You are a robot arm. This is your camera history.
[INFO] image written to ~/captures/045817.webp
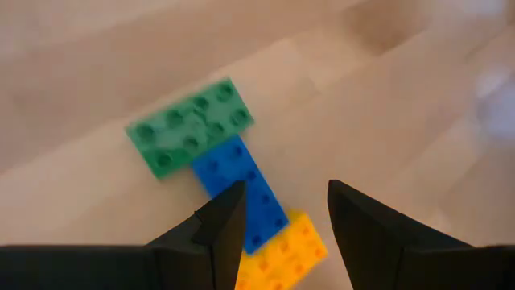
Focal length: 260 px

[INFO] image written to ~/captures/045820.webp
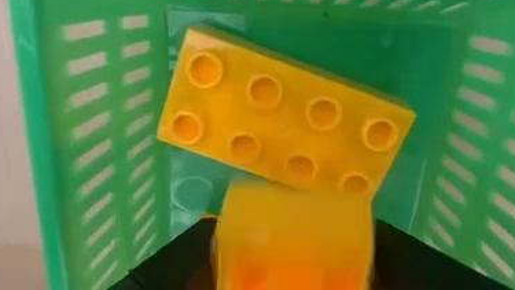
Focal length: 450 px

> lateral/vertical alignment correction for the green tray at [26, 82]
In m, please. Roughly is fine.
Left by 0.05 metres / up by 0.04 metres.
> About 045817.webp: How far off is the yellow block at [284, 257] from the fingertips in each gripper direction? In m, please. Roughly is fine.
Right by 0.00 metres / down by 0.06 metres / forward by 0.03 metres.
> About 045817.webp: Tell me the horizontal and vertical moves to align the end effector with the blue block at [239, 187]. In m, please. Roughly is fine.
Left by 0.02 metres / up by 0.01 metres.
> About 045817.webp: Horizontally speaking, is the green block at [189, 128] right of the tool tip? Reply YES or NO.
NO.
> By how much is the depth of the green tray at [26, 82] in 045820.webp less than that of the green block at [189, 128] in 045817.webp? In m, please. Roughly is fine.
0.06 metres.
